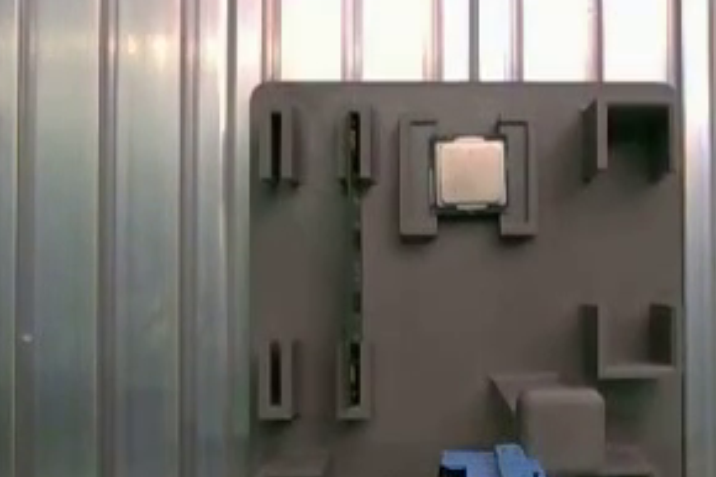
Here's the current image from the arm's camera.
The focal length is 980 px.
What's the small square chip's width in centimetres?
The real-world width of the small square chip is close to 3 centimetres.

